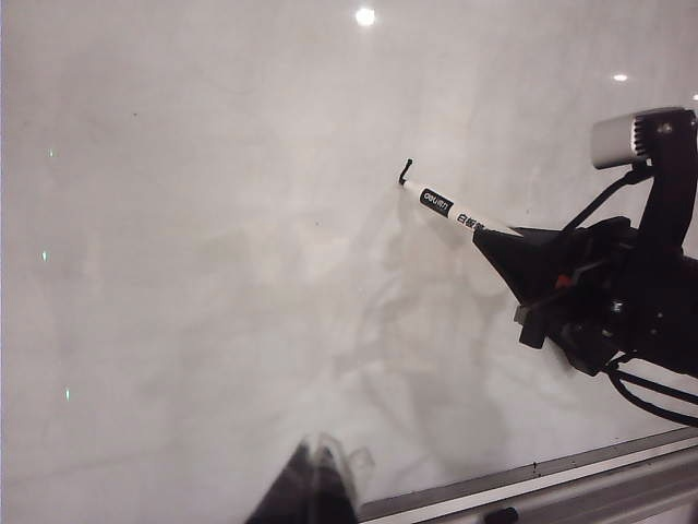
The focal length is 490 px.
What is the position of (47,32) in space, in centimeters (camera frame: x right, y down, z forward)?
(-17.5, -13.0, 27.9)

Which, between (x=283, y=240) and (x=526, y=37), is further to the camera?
(x=526, y=37)

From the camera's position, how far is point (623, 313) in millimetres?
260

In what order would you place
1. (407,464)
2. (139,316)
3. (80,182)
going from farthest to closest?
(407,464)
(139,316)
(80,182)

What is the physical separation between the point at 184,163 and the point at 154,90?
4.7 centimetres

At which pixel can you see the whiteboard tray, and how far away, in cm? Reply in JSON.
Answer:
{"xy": [611, 475], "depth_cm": 60.2}

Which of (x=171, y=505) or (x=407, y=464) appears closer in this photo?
(x=171, y=505)

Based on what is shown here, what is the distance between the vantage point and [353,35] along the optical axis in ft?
1.151

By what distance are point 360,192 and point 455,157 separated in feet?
0.296

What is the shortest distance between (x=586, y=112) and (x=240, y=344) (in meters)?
0.368

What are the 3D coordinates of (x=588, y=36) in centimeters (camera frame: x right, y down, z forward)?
(20.2, -20.0, 43.8)

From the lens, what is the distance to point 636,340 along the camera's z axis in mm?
257

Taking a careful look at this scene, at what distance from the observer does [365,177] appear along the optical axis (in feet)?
1.248

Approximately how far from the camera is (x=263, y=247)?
360 mm

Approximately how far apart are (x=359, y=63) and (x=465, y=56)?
92 mm

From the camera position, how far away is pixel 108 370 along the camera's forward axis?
337mm

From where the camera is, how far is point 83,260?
0.315m

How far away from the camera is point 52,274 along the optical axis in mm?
310
